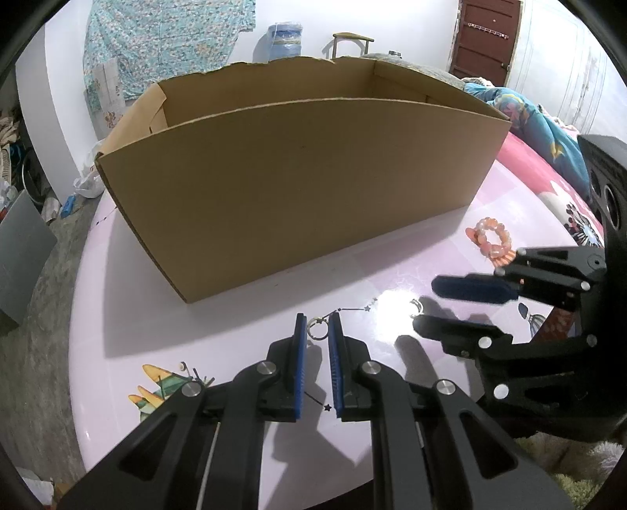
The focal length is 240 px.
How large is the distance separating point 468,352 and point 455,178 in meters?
0.14

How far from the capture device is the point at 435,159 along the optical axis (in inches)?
5.12

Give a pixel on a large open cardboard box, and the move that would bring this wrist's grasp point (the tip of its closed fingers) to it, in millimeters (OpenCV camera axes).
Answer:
(294, 188), offset (-8, -69, -25)

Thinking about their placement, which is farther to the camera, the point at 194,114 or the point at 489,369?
the point at 194,114

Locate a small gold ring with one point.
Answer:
(318, 328)

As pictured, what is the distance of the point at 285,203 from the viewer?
4.35 inches

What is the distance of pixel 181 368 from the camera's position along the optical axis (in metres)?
0.12

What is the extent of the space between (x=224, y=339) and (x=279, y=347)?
0.05 m

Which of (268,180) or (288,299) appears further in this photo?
(288,299)

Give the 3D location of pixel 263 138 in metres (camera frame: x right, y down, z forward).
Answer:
(-0.018, -0.046, 0.079)

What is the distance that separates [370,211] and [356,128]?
64 millimetres

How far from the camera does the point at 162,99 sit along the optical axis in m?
0.16

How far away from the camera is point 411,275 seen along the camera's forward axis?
160mm

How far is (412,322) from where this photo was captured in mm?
140

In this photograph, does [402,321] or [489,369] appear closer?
[489,369]

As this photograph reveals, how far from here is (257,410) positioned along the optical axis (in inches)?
2.30

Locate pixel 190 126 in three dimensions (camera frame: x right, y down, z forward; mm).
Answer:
(-40, -45, 62)

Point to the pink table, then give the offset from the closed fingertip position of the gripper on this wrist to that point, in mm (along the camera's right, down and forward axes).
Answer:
(118,314), offset (-139, 1, -3)

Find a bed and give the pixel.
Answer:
(549, 141)

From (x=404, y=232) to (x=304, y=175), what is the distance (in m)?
0.11

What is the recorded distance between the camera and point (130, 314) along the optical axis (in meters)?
0.13
